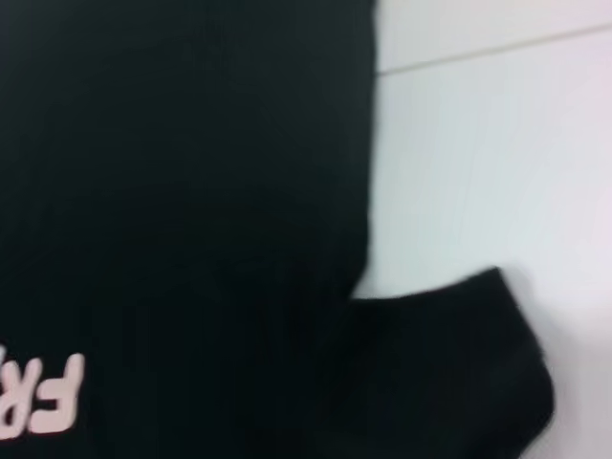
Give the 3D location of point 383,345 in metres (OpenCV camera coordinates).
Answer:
(0.034, 0.054, 0.275)

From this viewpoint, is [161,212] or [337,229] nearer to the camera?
[337,229]

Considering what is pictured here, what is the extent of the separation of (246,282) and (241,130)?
0.11 metres

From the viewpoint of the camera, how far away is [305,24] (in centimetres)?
40.2

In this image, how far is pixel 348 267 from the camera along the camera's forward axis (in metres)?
0.30

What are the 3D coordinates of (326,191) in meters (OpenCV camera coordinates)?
(0.008, -0.023, 0.332)

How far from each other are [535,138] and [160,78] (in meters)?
0.28

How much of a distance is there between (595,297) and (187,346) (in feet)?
0.68

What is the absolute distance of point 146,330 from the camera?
1.131 feet

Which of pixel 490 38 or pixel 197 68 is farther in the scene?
pixel 197 68

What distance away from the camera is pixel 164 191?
39.0 cm

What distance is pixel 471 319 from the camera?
263 mm

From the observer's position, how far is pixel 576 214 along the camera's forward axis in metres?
0.27

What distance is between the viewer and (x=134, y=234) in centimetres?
38.5

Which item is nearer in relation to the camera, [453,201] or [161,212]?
[453,201]

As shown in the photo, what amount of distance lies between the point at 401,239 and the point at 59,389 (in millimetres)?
224

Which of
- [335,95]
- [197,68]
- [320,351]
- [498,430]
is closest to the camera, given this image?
[498,430]

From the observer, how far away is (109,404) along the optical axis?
1.088 feet

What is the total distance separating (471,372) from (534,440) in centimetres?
3.6

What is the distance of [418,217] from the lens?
301mm

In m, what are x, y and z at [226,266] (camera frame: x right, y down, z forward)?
(-0.050, 0.021, 0.340)

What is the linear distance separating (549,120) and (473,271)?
0.287 ft

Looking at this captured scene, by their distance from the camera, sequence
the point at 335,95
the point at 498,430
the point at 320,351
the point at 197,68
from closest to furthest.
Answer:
the point at 498,430 → the point at 320,351 → the point at 335,95 → the point at 197,68
